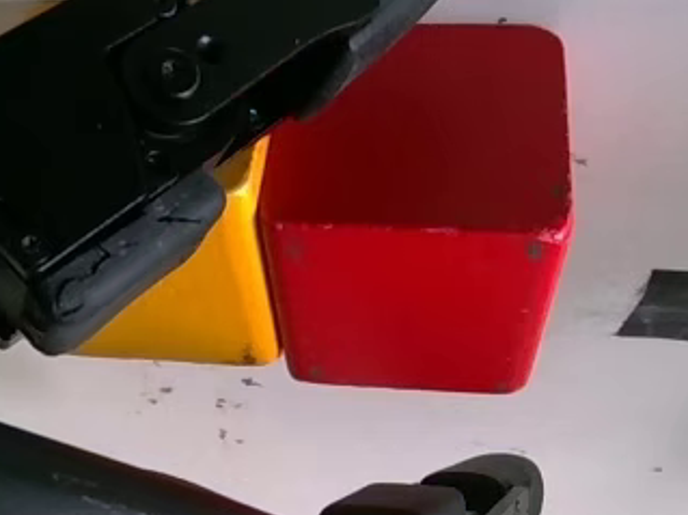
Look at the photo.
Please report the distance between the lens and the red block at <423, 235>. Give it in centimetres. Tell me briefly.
Close to 13.0 cm.
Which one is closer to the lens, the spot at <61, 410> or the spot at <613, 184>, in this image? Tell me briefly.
Going with the spot at <613, 184>.
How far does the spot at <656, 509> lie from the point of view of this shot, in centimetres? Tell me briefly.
30.4 cm from the camera.
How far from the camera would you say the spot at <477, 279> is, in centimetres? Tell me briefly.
Around 13.6 cm.
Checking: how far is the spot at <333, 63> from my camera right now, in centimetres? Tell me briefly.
Approximately 10.4 cm.
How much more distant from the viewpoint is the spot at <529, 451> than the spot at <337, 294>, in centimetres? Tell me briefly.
Around 14.1 cm deeper.
